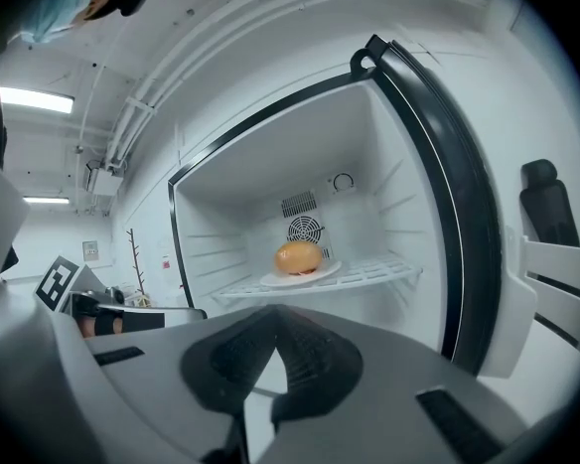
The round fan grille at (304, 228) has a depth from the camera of 0.372 m.
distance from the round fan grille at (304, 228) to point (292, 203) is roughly 0.072 m
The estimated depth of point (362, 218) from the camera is 0.329 m.
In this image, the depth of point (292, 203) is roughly 0.383 m.
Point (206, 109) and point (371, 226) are 1.661 m apart.
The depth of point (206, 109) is 1.053 m.
